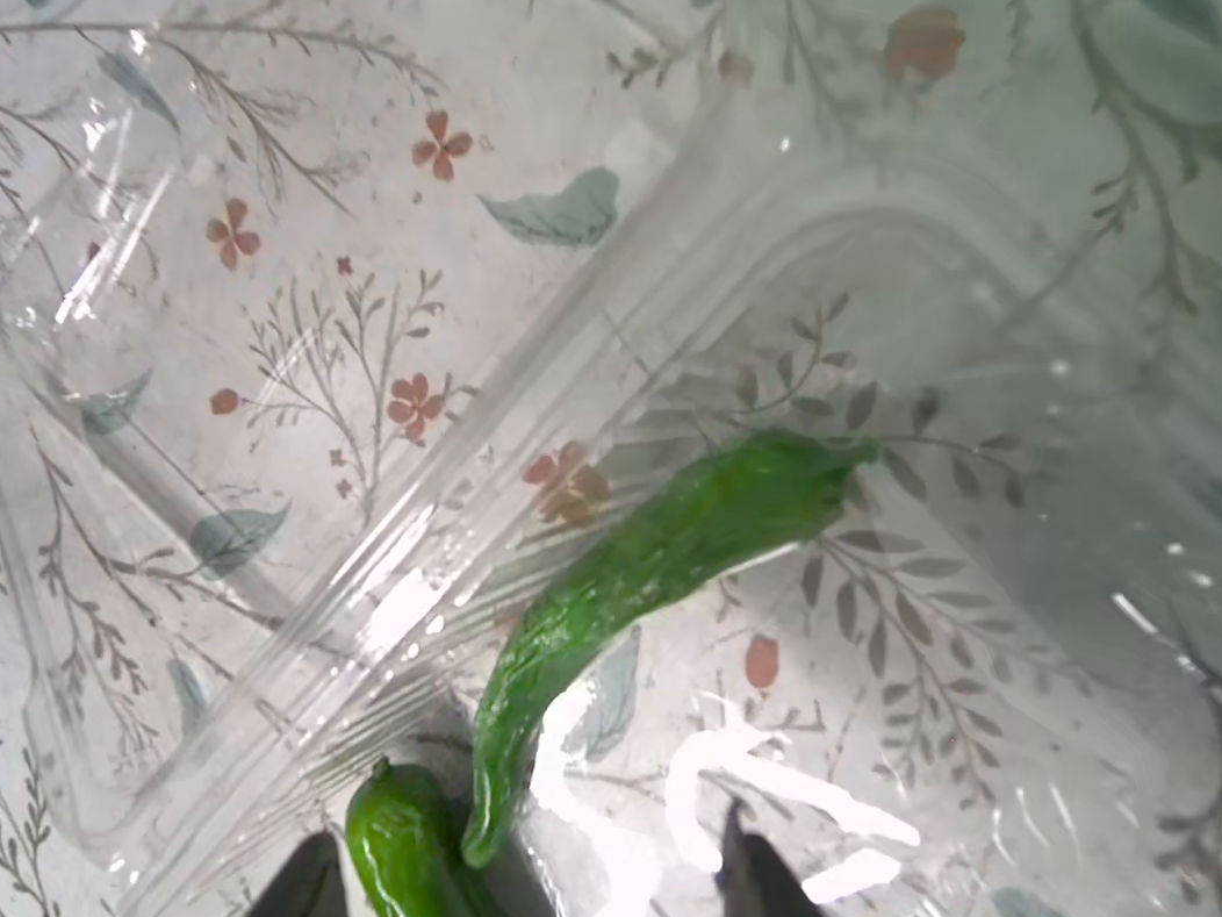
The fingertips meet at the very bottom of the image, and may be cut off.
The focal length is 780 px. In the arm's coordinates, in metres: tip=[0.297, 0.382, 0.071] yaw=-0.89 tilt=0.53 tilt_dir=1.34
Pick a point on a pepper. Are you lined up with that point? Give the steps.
Pepper: pixel (757, 495)
Where the gripper would land: (650, 696)
Error right in the image ≈ 0.021 m
Error up in the image ≈ 0.040 m
Image right, in the arm's axes = (cos(yaw), sin(yaw)) = (cos(-0.89), sin(-0.89)) = (0.629, -0.777)
Image up, in the arm's axes = (-sin(yaw), cos(yaw)) = (0.777, 0.629)
Move = error right * image right + error up * image up = 0.021 * (0.629, -0.777) + 0.040 * (0.777, 0.629) = (0.044, 0.009) m
New position = tip + move = (0.297, 0.382) + (0.044, 0.009) = (0.341, 0.391) m
Length of the move = sqrt(0.044^2 + 0.009^2) = 0.045 m
Lined up (within 0.02 m)? 0.045 >= 0.02, so no
